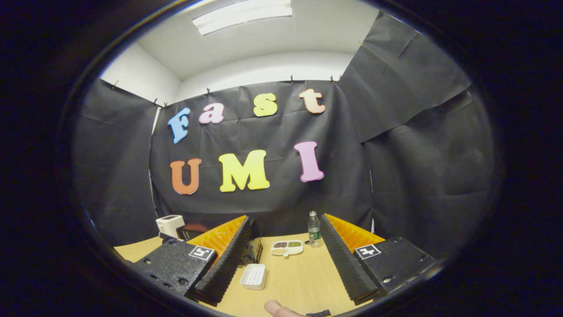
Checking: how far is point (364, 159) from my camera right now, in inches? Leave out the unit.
35.8

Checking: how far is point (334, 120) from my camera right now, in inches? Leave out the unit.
39.7

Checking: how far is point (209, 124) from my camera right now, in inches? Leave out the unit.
40.0

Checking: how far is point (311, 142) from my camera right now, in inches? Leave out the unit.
38.9

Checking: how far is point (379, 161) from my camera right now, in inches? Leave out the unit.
29.3

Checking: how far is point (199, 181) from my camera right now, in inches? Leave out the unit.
35.7

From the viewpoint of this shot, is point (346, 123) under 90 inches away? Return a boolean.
true

